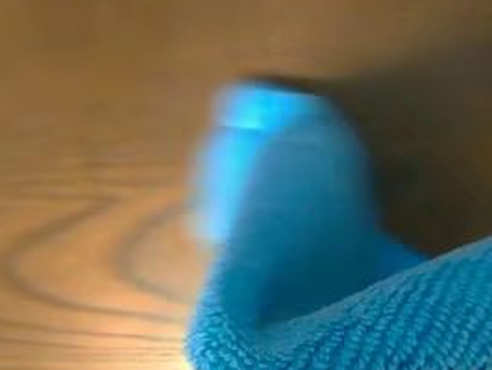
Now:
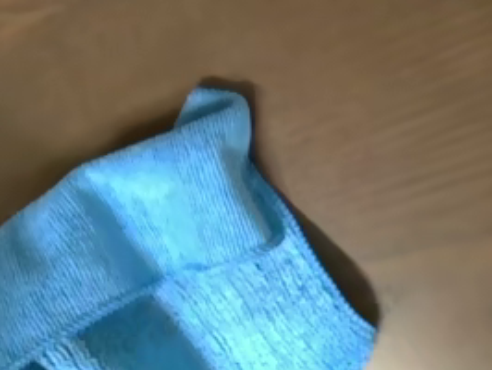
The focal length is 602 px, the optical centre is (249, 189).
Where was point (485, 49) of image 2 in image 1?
out of view
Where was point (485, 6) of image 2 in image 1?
out of view
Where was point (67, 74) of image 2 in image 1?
out of view
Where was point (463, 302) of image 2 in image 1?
out of view
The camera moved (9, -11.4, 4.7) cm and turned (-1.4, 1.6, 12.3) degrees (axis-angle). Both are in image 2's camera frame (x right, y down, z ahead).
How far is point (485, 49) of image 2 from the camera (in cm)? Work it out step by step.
Same point in image 1: out of view, so can't triangulate
Depth ~ 24.2 cm
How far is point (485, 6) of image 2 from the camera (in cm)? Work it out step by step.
Same point in image 1: out of view, so can't triangulate
Depth ~ 24.0 cm
